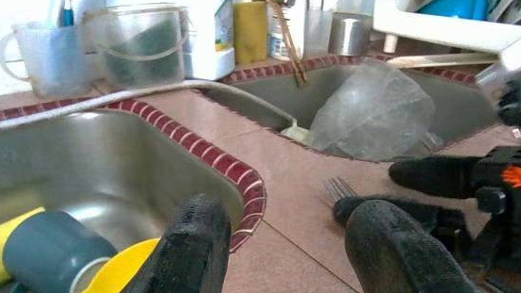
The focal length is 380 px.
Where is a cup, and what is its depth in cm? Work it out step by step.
Position in the image: (52, 50)
Opposite edges: (43, 24), (43, 97)
Span in the image = 97 - 24 = 73 px
True span ≈ 8.1 cm
Distance from the camera = focal length × true span / span in the image = 380 × 8.1 / 73 = 42.2 cm
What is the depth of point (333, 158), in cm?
32.8
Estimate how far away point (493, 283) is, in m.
0.200
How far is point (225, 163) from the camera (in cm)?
32.6
